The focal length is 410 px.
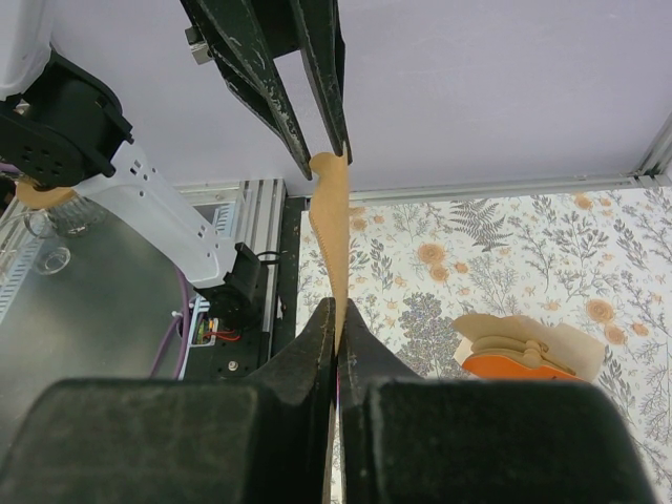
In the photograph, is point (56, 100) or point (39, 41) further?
point (56, 100)

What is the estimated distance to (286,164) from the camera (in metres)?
0.811

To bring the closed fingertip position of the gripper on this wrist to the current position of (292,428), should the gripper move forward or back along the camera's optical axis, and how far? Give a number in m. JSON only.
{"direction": "back", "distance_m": 0.103}

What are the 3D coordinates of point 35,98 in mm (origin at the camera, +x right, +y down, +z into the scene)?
(-253, -132, 338)

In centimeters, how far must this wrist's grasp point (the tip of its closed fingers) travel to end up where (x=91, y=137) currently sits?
32.7

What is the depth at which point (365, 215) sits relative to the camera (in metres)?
0.764

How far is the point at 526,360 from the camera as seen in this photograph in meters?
0.474

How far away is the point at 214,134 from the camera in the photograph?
74.7cm

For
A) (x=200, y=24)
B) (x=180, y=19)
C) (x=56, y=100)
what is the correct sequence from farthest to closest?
(x=180, y=19) > (x=56, y=100) > (x=200, y=24)

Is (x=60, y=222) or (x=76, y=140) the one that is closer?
(x=76, y=140)

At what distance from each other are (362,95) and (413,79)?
0.280 feet

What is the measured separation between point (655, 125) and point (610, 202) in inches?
6.43

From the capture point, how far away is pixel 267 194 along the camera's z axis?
0.816m

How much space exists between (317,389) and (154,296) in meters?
0.694

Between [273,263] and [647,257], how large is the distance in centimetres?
61.4

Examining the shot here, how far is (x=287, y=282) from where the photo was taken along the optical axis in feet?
2.276

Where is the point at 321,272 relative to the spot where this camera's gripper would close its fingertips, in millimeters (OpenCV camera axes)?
(-29, 8, 547)

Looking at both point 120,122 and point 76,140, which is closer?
point 76,140

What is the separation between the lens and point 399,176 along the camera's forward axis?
0.834m

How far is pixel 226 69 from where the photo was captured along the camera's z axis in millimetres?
210

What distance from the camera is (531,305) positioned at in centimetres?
62.8

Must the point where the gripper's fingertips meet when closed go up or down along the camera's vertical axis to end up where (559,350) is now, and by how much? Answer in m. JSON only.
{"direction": "down", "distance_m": 0.088}

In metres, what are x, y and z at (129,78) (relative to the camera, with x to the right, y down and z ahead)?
(-0.338, -0.286, 0.654)

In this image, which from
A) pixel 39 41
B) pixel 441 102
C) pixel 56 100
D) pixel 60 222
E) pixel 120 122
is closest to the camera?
pixel 39 41

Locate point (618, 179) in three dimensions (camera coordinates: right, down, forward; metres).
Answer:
(0.547, -0.152, 0.798)

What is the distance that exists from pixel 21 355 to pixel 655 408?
92.6cm

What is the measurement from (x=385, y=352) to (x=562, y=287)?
64.3 centimetres
